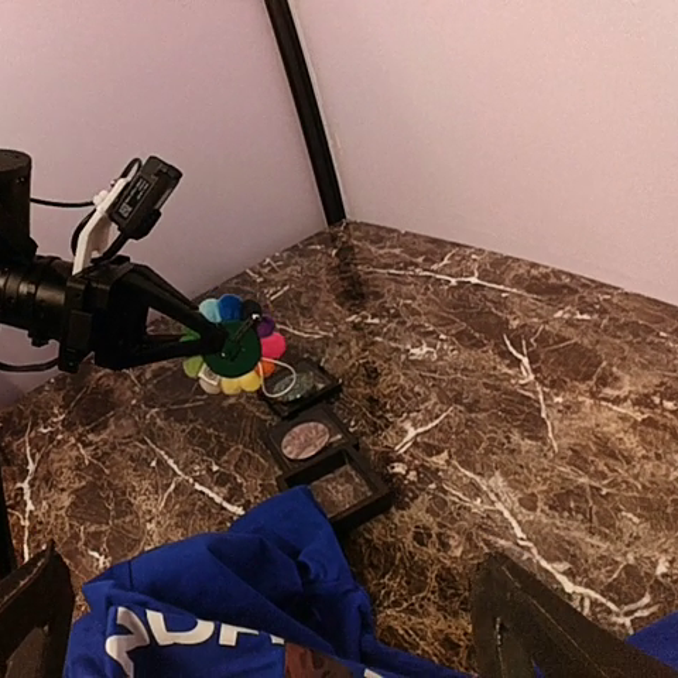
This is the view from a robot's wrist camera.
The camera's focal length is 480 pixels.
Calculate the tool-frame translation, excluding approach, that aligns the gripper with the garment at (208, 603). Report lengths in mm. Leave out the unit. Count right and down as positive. -34, 131
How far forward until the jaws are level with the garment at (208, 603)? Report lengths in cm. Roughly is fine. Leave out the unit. 8
